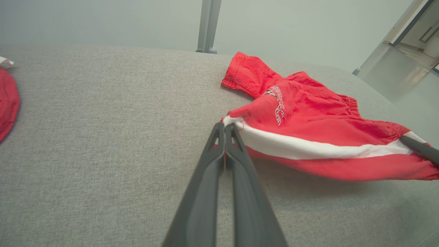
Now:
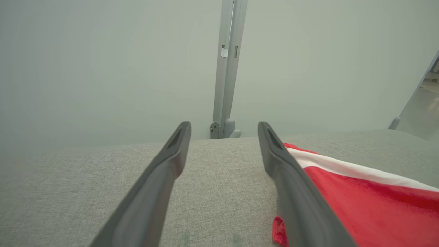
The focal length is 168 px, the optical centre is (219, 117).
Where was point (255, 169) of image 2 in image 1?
[219, 64]
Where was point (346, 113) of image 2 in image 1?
[313, 56]
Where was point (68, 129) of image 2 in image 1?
[71, 42]
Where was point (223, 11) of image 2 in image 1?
out of view
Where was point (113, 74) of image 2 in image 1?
out of view
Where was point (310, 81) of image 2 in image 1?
[285, 21]
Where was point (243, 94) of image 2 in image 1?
[225, 26]
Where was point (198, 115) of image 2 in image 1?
[185, 41]
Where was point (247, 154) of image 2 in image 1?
[216, 58]
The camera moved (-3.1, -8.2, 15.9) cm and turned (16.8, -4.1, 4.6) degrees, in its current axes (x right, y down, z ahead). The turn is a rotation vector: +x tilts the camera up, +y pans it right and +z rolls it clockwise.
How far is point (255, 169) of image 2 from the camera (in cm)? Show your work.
Match in image 1: (219, 64)
Lens distortion: small
Corrected for the turn = (219, 64) rotated by (-16.8, 4.1, -4.6) degrees = (229, 115)
Disparity in y = 115 - 169 = -54 px
Pixels from centre = 115 - 117 = -2 px
Depth = (focal length * move down - pixels from centre * move ahead) / disparity = (168 * (-8.2) - (-2) * 15.9) / (-54) = (-1377.6 - (-31.8)) / (-54) = -1345.8 / (-54) = 24.9 cm
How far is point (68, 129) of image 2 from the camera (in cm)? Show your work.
Match in image 1: (71, 42)
Lens distortion: too large to triangulate
Depth ~ 50.7 cm
